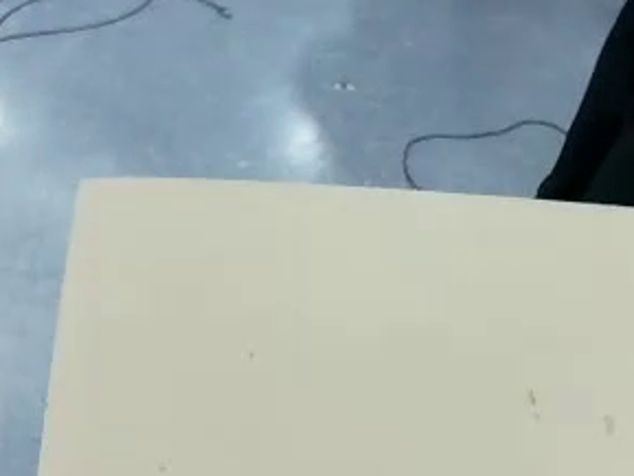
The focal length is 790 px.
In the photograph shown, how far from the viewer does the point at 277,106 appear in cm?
210.0

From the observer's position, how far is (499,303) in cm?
57.1

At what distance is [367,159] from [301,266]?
1.460 m

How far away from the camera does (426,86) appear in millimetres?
2197

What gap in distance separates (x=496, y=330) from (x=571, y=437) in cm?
9.4

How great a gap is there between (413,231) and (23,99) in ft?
5.758

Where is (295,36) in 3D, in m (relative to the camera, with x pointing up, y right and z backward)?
(0.597, -0.058, -2.288)

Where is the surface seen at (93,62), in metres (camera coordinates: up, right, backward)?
(0.514, -0.627, -2.172)

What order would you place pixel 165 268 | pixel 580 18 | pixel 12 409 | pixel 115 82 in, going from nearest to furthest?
pixel 165 268 < pixel 12 409 < pixel 115 82 < pixel 580 18

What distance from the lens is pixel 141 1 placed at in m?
2.352

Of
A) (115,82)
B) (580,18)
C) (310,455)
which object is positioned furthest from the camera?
(580,18)

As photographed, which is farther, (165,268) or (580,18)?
(580,18)

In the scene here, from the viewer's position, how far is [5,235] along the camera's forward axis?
1803 millimetres

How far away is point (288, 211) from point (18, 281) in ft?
4.324

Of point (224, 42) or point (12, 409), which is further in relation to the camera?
point (224, 42)

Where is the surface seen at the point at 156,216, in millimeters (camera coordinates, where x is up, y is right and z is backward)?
(18, -119, -584)

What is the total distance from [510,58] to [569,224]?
5.985 ft

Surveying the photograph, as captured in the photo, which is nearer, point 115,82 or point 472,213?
point 472,213

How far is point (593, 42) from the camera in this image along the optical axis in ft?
8.021

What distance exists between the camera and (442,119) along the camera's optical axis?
2126 millimetres

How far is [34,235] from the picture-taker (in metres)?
1.807

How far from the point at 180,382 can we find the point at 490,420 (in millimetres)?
208

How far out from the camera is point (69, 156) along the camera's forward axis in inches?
77.01
